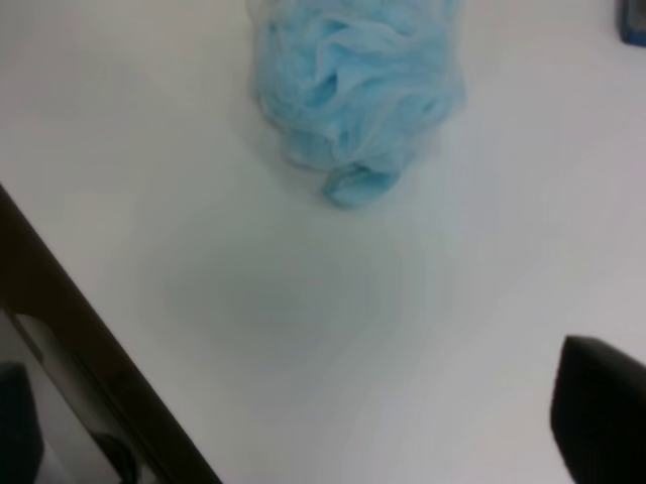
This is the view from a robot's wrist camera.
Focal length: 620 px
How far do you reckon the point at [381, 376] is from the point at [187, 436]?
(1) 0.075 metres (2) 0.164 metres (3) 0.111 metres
3

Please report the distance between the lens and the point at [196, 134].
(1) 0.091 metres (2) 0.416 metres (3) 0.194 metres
2

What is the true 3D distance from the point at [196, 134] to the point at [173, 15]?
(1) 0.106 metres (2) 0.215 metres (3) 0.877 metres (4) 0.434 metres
1

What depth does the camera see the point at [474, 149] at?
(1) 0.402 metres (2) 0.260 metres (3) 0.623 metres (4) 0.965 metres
1

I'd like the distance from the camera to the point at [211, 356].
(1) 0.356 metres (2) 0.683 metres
1

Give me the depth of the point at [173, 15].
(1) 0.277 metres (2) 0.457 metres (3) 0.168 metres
2

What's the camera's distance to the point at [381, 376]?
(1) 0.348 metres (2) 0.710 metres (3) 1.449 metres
1

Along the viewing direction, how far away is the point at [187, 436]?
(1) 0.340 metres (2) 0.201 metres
1

